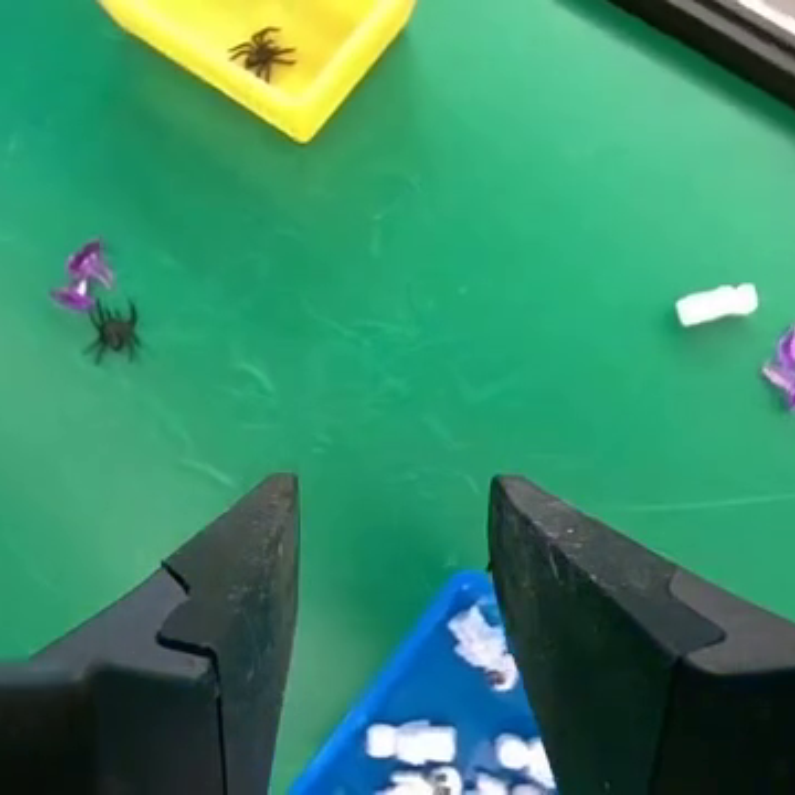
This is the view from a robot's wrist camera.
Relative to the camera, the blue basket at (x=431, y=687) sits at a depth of 30 cm.
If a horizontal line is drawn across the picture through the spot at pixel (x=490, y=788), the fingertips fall above it.
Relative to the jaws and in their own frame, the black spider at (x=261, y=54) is 5 cm to the left, 9 cm up and 30 cm forward.
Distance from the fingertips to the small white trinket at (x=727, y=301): 27 cm.
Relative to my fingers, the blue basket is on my right.
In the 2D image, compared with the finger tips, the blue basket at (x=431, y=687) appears lower.
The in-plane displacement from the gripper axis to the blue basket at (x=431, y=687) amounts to 3 cm to the right and 16 cm down.
